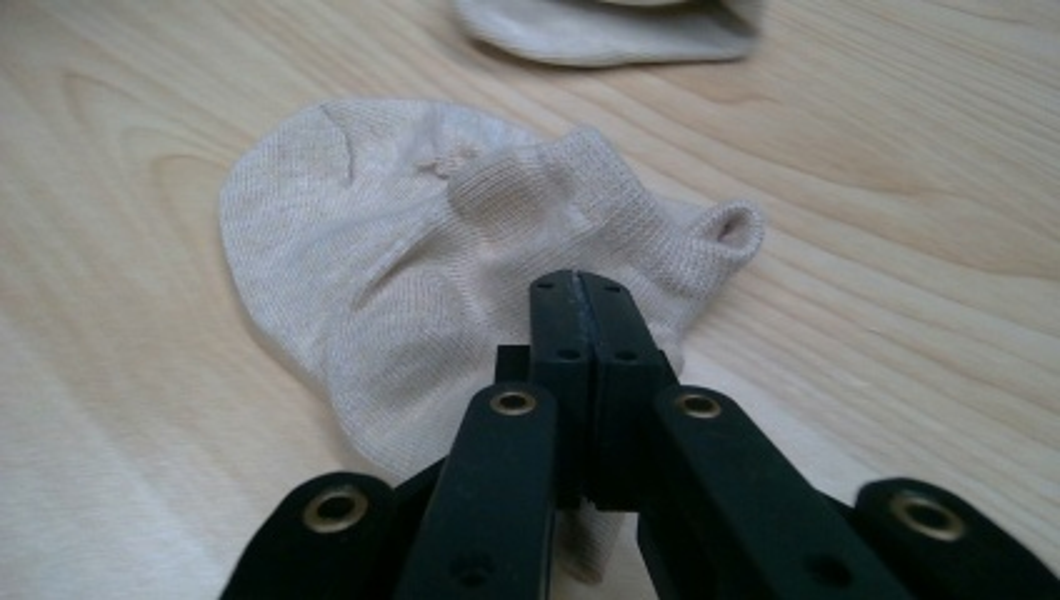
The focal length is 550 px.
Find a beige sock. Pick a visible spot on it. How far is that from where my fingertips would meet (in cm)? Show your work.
Where the fingertips would meet: pixel (572, 331), depth: about 11.2 cm
Beige sock: pixel (558, 31), depth: about 15.6 cm
Ahead = object depth - fingertip depth = 15.6 - 11.2 = 4.4 cm
Right of the fingertips: about 0.0 cm
Down from the fingertips: about -8.4 cm
Straight-line distance = sqrt(ahead^2 + right^2 + down^2) = sqrt(4.4^2 + 0.0^2 + (-8.4)^2) = 9.5 cm
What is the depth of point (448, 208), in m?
0.101
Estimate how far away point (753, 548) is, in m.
0.047
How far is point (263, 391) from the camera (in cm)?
10.7
